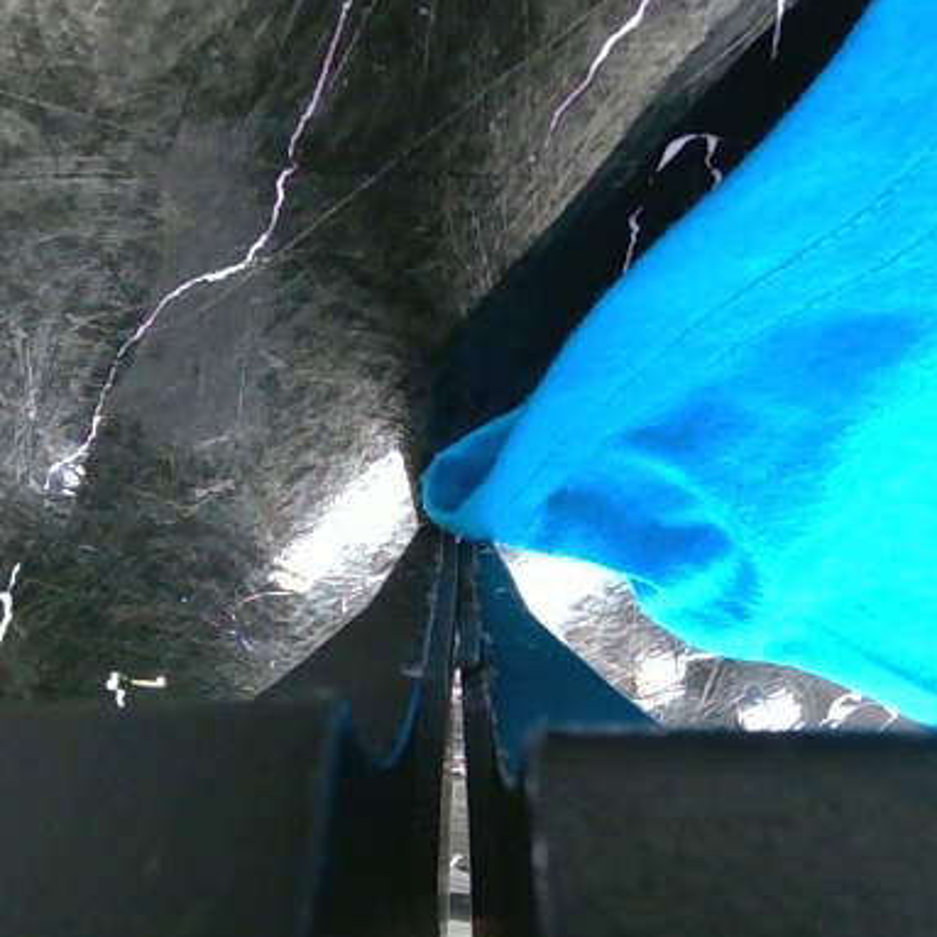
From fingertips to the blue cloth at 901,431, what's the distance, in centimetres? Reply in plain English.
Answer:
The blue cloth at 901,431 lies roughly 6.6 cm from the fingertips.
